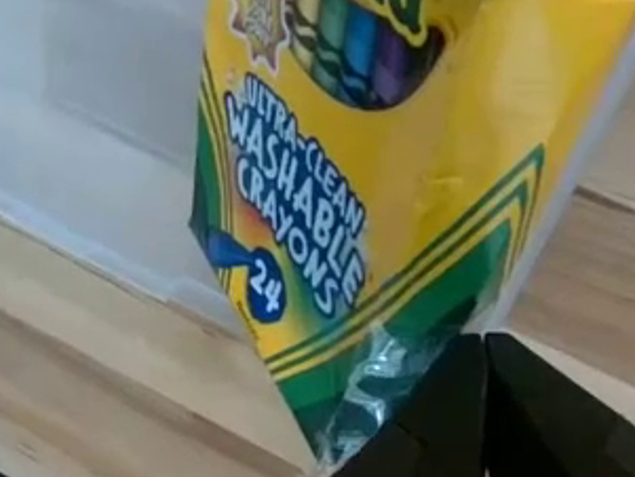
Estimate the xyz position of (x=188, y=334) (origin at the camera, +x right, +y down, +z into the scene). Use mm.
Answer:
(-40, 31, 230)

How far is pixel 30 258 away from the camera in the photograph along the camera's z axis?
0.246m

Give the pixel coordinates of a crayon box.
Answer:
(370, 96)

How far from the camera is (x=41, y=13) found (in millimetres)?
199

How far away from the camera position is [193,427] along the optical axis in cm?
24.8

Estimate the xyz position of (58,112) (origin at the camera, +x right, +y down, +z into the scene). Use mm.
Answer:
(-74, -37, 212)

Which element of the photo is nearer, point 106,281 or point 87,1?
point 87,1

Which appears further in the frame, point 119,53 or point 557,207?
point 119,53

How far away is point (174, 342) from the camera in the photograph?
23.4cm

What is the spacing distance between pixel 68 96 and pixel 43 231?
2.04 inches

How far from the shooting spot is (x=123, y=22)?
0.187 metres

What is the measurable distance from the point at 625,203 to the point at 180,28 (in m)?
0.118

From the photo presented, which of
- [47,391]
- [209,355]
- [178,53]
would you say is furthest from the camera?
[47,391]

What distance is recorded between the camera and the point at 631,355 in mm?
164

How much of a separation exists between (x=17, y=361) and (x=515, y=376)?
0.236 metres

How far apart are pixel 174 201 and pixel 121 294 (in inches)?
1.81

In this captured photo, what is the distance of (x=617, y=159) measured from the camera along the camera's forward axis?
0.145 meters

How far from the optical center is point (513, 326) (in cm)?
17.6
